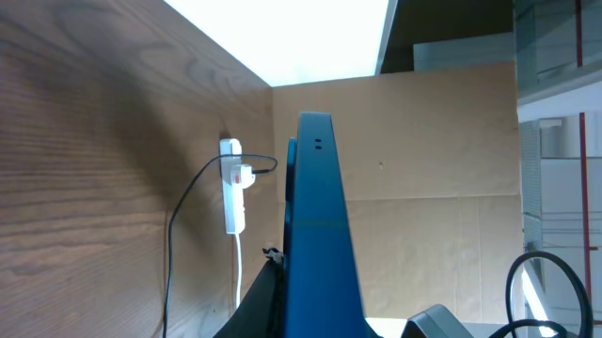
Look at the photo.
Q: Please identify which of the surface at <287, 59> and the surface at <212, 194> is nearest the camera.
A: the surface at <212, 194>
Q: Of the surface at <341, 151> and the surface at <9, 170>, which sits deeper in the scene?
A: the surface at <341, 151>
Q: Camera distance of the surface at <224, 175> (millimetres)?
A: ~644 mm
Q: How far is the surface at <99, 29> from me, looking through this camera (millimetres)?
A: ~350 mm
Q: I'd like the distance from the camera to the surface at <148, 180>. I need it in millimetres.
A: ~421 mm
